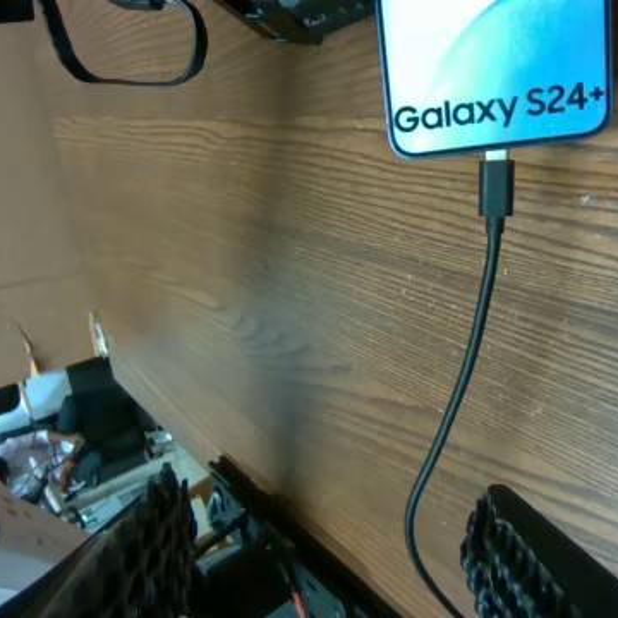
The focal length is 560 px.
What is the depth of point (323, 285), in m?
0.382
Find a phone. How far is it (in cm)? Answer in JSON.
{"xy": [496, 62], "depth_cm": 18.7}
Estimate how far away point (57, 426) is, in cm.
333.2
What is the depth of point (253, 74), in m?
0.374
